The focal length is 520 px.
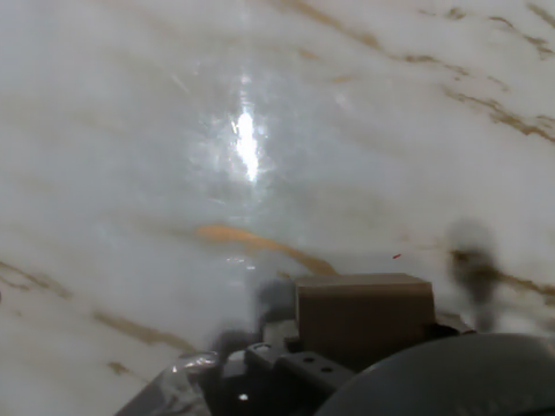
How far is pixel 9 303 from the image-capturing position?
11.67 inches

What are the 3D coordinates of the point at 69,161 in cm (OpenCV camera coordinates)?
(-11.9, -2.7, 30.0)

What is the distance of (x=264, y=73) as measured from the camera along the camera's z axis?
1.003ft

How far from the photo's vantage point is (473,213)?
31.1 cm

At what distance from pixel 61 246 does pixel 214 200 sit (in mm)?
91

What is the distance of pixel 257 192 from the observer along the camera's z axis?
305 mm

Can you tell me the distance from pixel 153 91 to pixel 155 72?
0.011 metres

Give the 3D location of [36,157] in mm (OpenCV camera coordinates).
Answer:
(-138, -29, 299)

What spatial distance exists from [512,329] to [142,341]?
217 millimetres

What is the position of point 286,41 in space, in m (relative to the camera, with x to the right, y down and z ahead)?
(0.005, -0.097, 0.306)

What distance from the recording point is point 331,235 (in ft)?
1.008

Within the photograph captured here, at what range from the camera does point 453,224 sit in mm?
311

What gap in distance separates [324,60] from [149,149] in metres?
0.114

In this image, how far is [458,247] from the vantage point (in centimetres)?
31.1

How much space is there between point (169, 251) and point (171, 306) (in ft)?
0.105

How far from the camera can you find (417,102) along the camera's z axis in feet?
1.016

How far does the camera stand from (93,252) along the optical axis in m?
0.300

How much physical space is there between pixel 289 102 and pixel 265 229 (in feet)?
0.248
